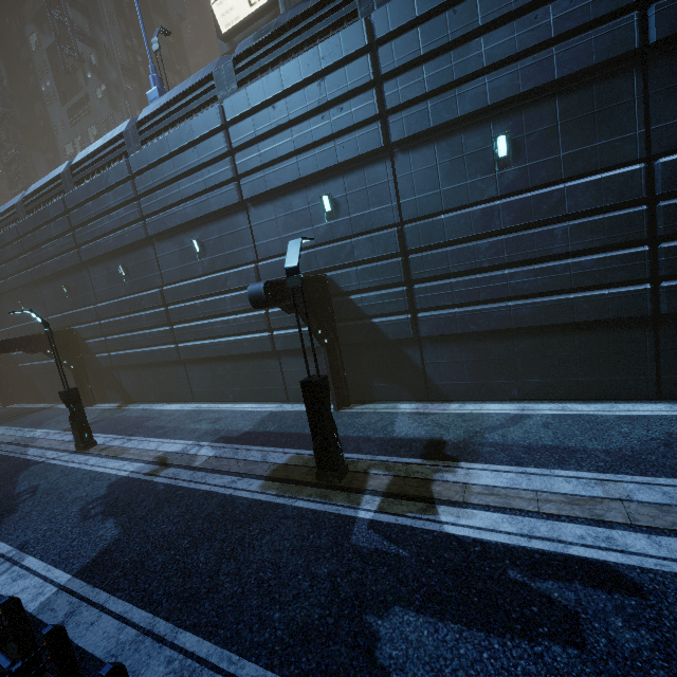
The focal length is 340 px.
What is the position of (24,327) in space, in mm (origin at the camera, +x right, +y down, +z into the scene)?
(-21847, -774, 23578)

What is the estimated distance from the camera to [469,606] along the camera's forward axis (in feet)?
14.7

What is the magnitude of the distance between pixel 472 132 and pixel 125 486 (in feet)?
45.8

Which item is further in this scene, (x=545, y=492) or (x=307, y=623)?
(x=545, y=492)

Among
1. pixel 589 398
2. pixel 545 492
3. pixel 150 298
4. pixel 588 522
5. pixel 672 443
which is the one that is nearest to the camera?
pixel 588 522

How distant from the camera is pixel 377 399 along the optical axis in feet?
41.2

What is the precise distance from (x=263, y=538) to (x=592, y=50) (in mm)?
12840

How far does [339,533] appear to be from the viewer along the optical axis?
20.5 feet

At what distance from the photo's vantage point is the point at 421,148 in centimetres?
1005

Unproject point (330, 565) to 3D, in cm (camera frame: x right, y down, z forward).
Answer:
(-13, 373, 557)

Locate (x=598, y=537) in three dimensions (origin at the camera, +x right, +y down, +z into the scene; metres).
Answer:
(3.95, 3.03, 5.15)

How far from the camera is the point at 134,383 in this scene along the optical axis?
19406 millimetres

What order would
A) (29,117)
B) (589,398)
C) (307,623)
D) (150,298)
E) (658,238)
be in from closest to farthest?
(307,623)
(658,238)
(589,398)
(150,298)
(29,117)

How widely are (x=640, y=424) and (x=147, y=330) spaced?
19703 mm

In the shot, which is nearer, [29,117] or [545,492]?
[545,492]

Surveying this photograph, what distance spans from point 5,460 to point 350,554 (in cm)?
1607

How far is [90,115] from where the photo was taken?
36.8 metres

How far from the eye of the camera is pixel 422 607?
4.59 m

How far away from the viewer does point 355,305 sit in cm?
1188

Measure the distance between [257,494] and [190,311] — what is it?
1041 centimetres

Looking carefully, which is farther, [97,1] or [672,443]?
[97,1]

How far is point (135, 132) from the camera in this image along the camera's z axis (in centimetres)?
1541

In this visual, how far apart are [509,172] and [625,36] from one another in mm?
3276
